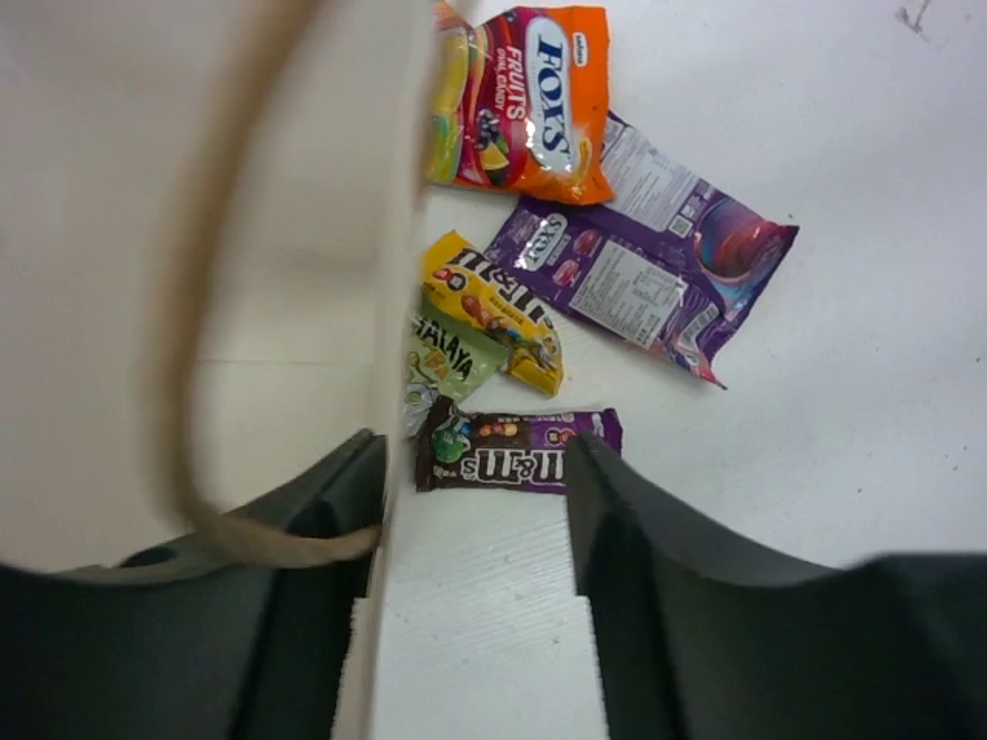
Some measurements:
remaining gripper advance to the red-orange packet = 29 centimetres
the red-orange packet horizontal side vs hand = right
